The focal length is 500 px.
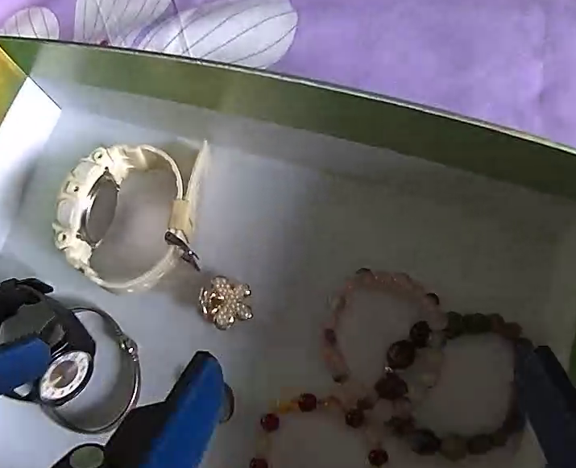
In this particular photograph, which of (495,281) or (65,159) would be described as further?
(65,159)

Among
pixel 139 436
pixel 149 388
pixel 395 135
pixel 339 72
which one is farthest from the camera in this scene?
pixel 339 72

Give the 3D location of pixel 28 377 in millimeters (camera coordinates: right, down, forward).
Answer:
(-99, 52, 162)

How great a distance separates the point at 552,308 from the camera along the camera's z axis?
0.589 feet

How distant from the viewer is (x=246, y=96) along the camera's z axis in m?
0.175

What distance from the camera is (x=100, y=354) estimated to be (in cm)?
21.5

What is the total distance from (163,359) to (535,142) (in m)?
0.171

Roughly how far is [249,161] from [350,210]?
52mm

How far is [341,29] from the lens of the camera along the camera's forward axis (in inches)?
9.64

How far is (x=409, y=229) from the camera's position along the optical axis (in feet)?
0.672

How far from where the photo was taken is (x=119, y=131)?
0.801 feet

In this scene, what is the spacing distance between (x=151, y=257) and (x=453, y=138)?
14.2 cm

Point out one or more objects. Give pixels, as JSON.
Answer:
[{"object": "red-and-amber bead bracelet", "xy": [315, 461]}]

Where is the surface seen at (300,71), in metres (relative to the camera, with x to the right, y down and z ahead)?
(0.004, -0.081, 0.241)

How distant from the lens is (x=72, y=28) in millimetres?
280

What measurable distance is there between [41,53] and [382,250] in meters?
0.175

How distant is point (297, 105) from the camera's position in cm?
16.9

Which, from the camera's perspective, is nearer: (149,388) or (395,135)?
(395,135)
